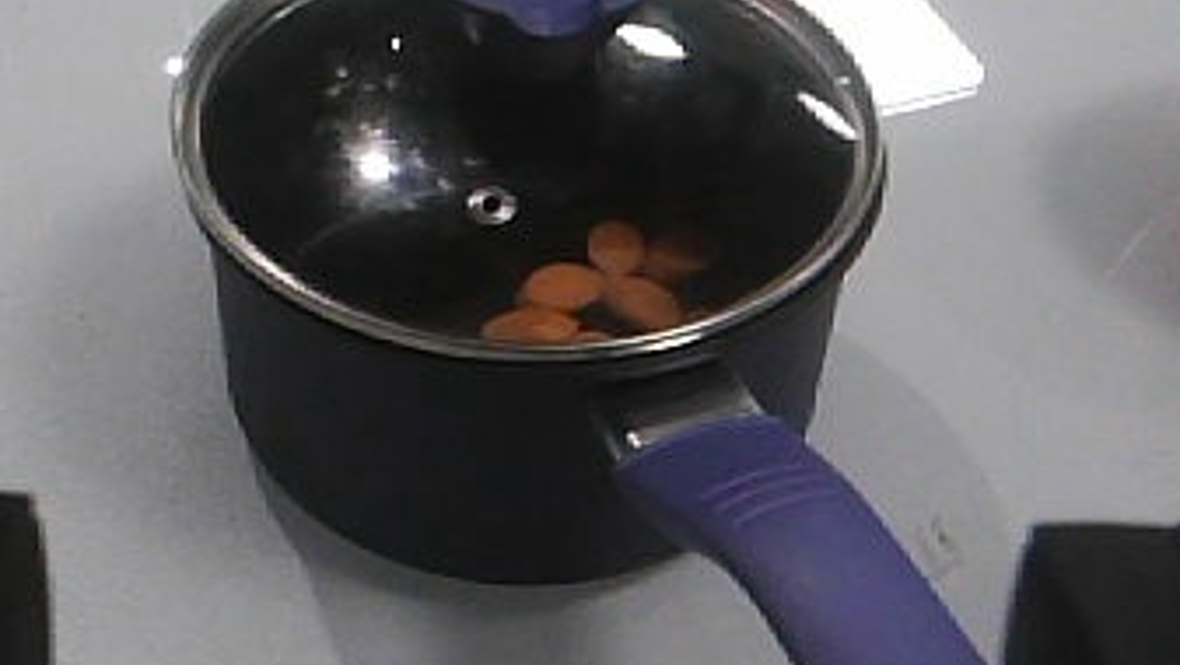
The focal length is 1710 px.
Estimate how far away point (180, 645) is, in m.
0.41
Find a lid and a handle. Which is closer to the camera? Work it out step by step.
Lid: pixel (582, 211), depth ≈ 44.4 cm
Handle: pixel (737, 488), depth ≈ 32.7 cm
Comparison: 32.7 < 44.4
Closer: handle
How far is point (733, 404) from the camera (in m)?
0.36
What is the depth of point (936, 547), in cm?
43.4
